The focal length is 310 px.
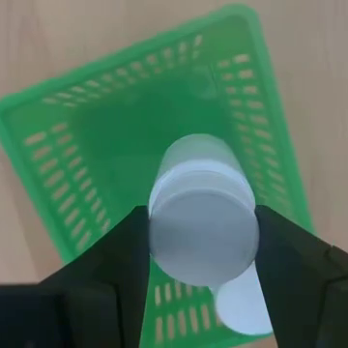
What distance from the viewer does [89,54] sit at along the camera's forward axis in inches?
6.80

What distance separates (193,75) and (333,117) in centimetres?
8.8

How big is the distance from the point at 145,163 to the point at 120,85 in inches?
1.73

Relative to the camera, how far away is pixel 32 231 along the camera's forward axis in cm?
20.4

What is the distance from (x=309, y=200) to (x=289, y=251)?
13.8 centimetres

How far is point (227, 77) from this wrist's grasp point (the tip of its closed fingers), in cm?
8.3

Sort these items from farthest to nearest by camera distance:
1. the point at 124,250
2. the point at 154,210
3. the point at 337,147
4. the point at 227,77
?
the point at 337,147 → the point at 227,77 → the point at 154,210 → the point at 124,250

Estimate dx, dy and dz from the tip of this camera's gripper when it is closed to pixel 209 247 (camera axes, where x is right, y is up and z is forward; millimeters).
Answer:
(4, -4, -14)

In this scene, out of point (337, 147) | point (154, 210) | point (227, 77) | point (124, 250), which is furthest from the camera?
point (337, 147)

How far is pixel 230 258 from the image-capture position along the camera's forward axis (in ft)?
0.32

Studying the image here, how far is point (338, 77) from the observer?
0.18m

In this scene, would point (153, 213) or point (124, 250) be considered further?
point (153, 213)

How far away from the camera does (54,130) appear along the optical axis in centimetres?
15.7

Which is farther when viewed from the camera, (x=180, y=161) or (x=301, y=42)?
(x=301, y=42)

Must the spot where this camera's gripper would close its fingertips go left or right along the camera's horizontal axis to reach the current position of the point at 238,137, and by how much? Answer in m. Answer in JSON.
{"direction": "right", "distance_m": 0.028}

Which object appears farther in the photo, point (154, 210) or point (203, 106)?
point (203, 106)

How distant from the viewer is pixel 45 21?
6.60 inches

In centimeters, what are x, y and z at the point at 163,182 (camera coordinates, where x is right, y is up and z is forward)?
(-0.3, -0.3, 10.1)

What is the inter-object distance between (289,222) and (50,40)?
15.6 cm

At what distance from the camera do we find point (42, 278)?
8.45 inches

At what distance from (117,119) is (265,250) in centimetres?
10.9

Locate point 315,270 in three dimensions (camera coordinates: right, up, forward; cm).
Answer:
(2.9, -2.0, 6.5)

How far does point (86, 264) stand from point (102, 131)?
0.11 meters

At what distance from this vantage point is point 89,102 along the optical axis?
163 millimetres

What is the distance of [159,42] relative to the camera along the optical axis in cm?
14.6

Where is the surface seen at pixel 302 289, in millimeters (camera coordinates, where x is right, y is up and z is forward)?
(28, -25, 68)

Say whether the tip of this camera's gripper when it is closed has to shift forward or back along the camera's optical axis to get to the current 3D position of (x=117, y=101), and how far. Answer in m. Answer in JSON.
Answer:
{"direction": "forward", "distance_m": 0.054}
